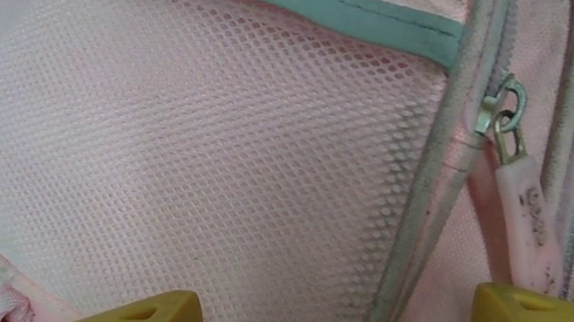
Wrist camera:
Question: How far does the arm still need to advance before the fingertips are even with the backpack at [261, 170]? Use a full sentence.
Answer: The backpack at [261, 170] lies ahead of the gripper tips, along the gripper axis, by 0.8 inches.

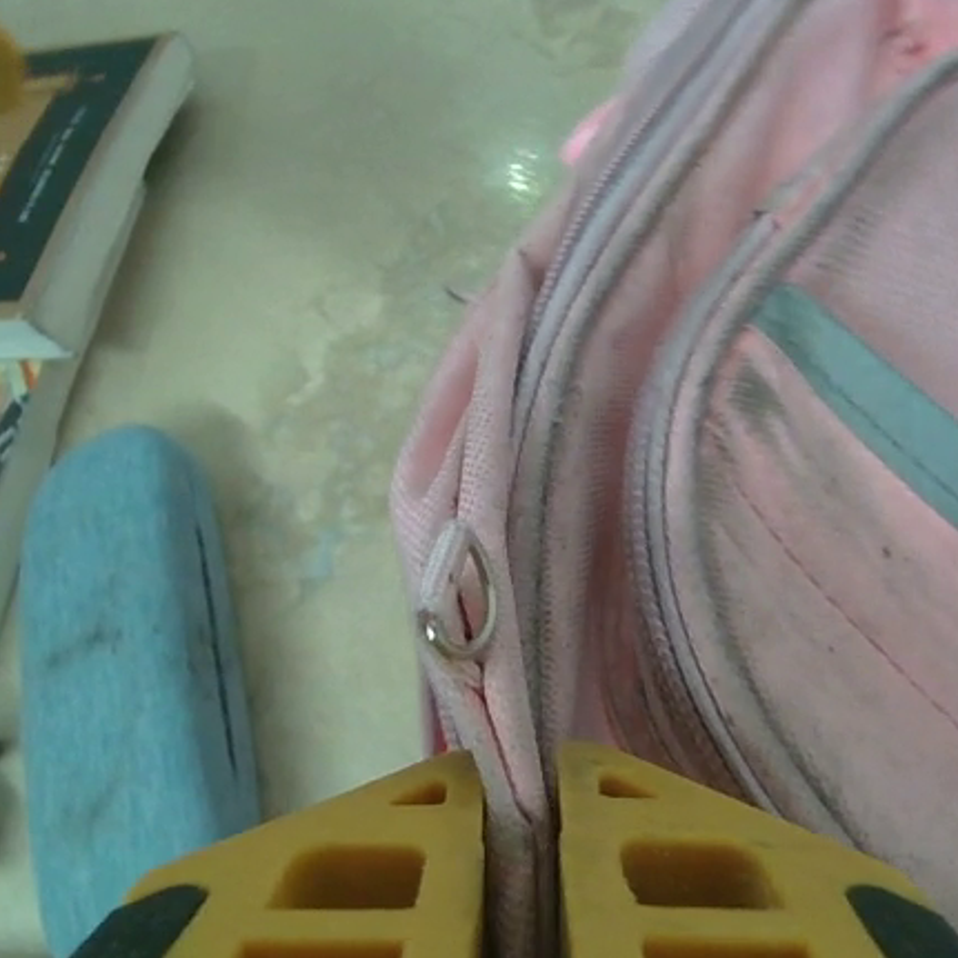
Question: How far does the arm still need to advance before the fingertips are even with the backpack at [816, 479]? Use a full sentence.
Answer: The backpack at [816, 479] lies ahead of the gripper tips, along the gripper axis, by 3.1 inches.

